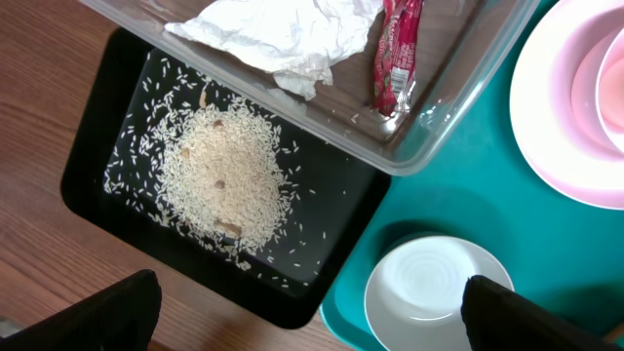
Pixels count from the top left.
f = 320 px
Between the spot at (131,262) and the spot at (435,229), the nearer to the camera turns out to be the spot at (435,229).
In the real scene, the spot at (131,262) and the spot at (547,250) are separated by 42.4 cm, point to point.
Of the spot at (297,80) and the spot at (123,171), the more distant from the viewpoint is the spot at (123,171).
Looking through the camera, the spot at (159,144) is about 32.3 cm away.
